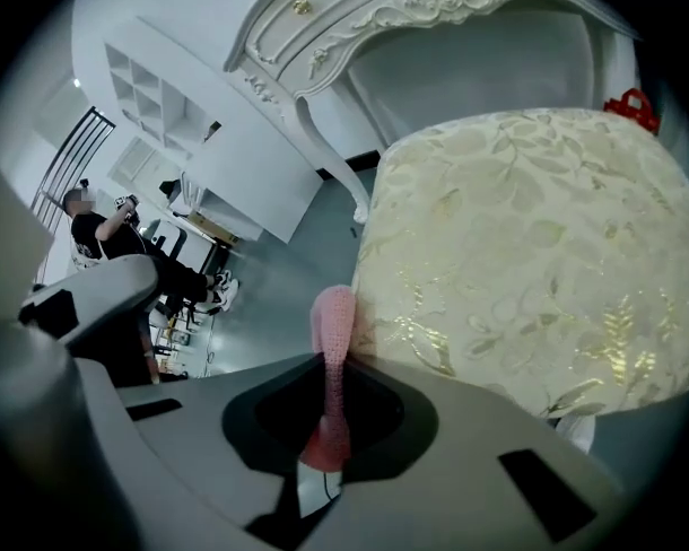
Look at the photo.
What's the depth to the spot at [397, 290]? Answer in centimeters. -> Roughly 8.9 centimeters.
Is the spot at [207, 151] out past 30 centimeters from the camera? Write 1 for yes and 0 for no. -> 1
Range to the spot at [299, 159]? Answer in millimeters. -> Roughly 1005 millimeters.
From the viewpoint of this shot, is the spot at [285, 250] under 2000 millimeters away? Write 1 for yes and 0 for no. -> 1
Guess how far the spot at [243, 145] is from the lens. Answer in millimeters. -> Roughly 726 millimeters.
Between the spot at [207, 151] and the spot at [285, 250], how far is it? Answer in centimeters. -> Roughly 74.3 centimeters.
